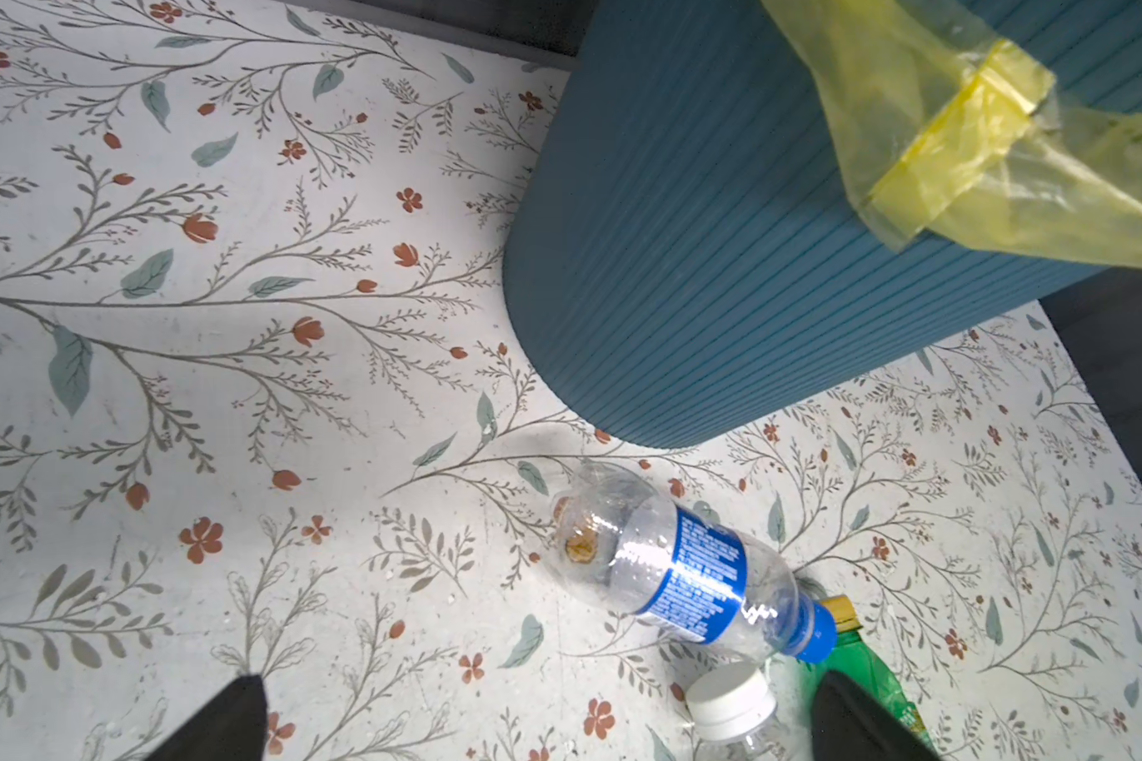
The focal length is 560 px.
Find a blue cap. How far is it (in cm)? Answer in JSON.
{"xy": [810, 647], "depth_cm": 28.6}
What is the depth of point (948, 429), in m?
0.474
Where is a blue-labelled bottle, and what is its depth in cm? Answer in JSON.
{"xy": [638, 557], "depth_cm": 24.7}
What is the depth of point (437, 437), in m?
0.297
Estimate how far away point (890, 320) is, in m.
0.199
